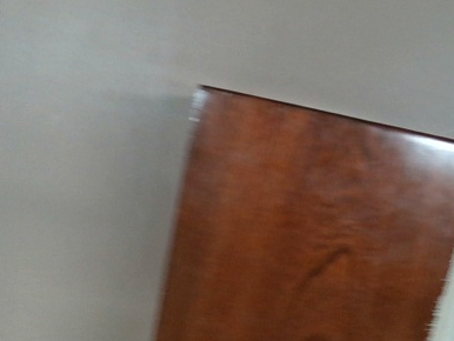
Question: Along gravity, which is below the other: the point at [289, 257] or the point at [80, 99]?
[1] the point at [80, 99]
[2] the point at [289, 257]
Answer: [1]

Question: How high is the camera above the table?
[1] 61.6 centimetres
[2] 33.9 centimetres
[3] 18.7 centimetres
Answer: [1]

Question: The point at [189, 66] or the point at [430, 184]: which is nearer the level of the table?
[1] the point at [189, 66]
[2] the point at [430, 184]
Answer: [1]

